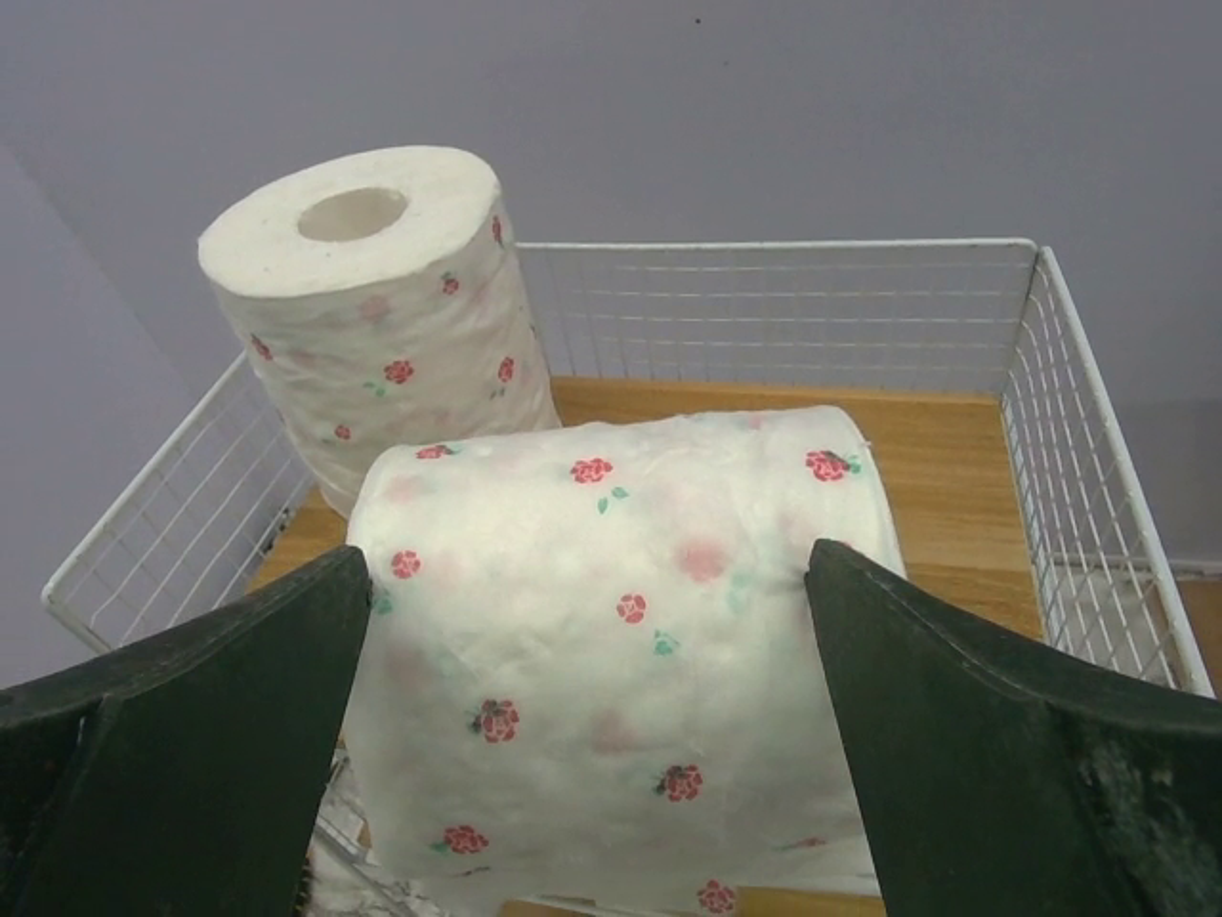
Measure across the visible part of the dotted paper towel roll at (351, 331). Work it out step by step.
Real span: about 9.9 cm
Edge pixels: (256, 372), (516, 261)
Span in pixels = sqrt((516 - 256)^2 + (372 - 261)^2) = 283 px
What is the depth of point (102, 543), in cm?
23.4
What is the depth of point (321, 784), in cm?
12.3
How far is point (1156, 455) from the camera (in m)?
0.63
